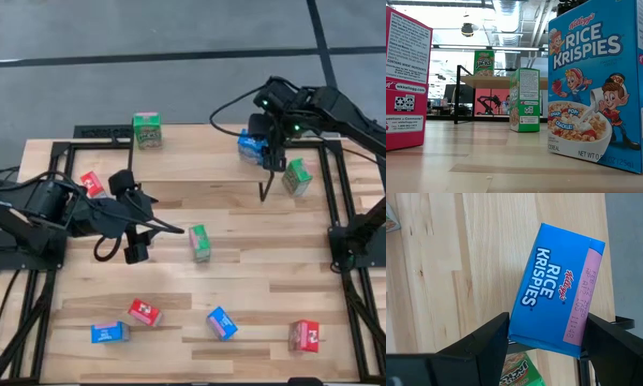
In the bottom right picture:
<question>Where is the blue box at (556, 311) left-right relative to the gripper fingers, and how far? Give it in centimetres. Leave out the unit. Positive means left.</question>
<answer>-0.3</answer>
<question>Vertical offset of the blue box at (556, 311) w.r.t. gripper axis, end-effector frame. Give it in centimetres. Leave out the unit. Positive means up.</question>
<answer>+1.2</answer>
